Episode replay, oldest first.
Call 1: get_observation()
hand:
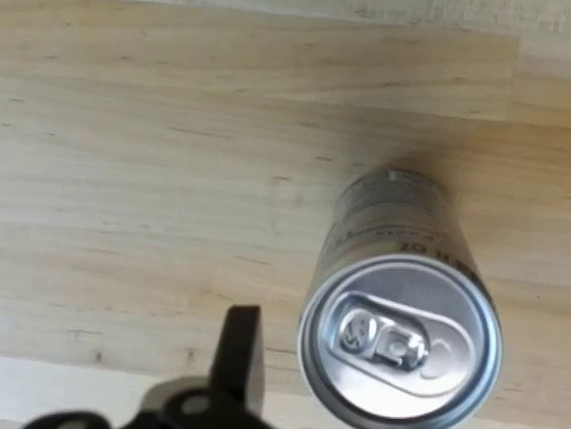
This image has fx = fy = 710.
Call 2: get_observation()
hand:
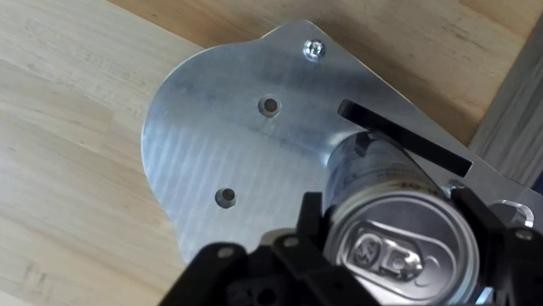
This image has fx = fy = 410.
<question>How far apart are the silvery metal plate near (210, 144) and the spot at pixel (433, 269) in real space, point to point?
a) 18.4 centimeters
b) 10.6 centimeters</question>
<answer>a) 18.4 centimeters</answer>
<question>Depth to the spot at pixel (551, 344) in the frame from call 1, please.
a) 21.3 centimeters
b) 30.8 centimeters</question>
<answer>b) 30.8 centimeters</answer>
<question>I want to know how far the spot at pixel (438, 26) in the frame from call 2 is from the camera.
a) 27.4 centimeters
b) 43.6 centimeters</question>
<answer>a) 27.4 centimeters</answer>
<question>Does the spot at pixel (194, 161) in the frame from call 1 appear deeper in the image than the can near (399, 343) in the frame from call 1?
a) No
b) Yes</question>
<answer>b) Yes</answer>
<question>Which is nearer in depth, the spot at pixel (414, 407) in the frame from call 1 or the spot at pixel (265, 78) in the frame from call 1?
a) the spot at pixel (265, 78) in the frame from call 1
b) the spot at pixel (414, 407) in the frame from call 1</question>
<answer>b) the spot at pixel (414, 407) in the frame from call 1</answer>
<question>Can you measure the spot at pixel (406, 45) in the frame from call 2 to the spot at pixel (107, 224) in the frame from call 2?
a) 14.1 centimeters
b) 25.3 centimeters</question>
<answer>b) 25.3 centimeters</answer>
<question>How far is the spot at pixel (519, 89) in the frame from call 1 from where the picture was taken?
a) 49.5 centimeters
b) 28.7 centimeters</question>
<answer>b) 28.7 centimeters</answer>
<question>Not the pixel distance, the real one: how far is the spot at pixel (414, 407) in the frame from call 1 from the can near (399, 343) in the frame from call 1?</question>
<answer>1.8 centimeters.</answer>
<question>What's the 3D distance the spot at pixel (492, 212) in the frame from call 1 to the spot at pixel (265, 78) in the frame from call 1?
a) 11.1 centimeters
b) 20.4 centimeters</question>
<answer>a) 11.1 centimeters</answer>
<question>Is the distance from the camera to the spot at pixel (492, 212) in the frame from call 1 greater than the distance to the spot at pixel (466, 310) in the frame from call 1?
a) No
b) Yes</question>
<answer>b) Yes</answer>
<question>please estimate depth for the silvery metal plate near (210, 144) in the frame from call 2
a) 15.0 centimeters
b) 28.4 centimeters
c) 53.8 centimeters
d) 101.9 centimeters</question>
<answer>b) 28.4 centimeters</answer>
